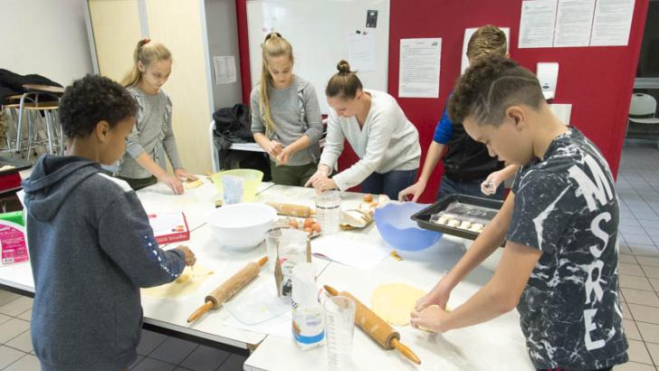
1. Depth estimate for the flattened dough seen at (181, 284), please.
171 cm
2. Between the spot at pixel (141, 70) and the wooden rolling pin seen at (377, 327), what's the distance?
185 cm
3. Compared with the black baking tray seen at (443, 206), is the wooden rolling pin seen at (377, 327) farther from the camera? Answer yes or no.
No
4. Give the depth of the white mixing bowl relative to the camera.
203 cm
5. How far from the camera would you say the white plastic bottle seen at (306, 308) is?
135 cm
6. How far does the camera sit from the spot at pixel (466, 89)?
128 cm
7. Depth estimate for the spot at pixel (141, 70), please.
252 cm
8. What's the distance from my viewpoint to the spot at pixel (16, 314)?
303 cm
